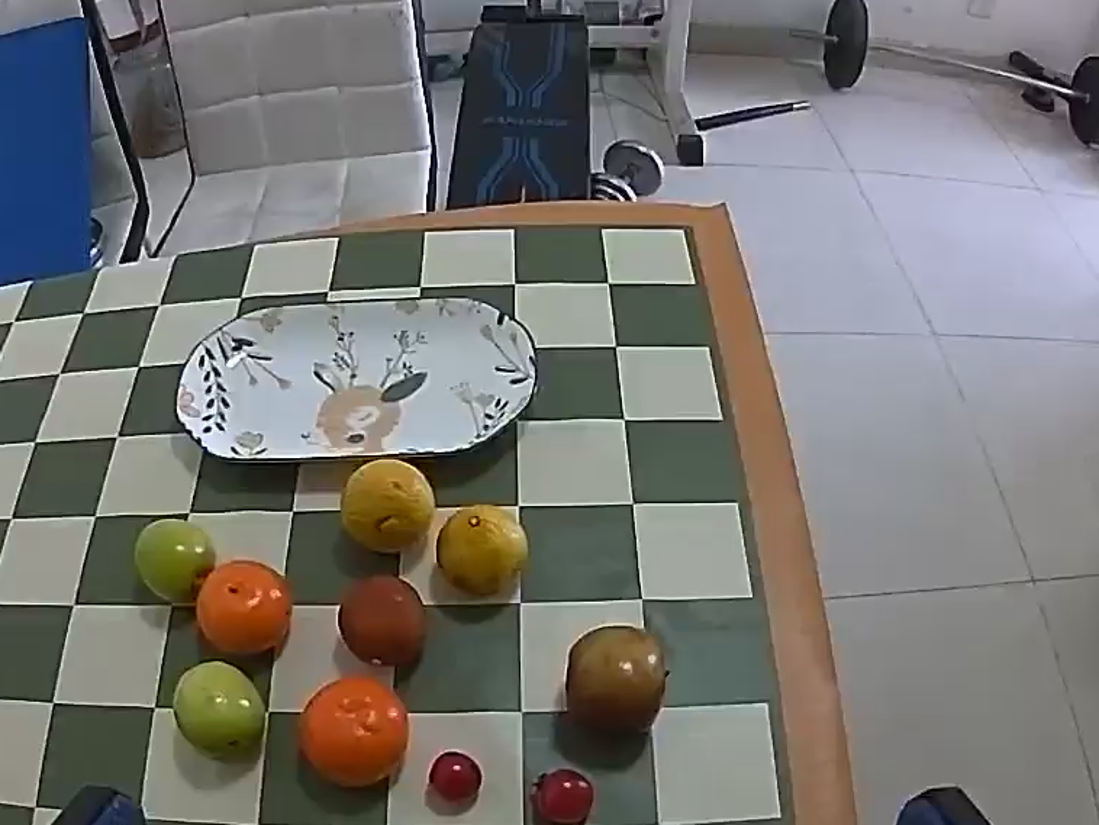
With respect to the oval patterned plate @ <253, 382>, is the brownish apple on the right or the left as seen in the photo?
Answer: Right.
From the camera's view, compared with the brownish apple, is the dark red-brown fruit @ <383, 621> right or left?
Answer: Left.
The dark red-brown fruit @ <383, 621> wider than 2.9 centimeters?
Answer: Yep.
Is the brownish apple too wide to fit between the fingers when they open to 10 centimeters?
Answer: Nope.
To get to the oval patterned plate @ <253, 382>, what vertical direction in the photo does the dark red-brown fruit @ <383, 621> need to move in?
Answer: Up.
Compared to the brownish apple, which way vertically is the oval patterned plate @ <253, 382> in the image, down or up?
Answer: Up.
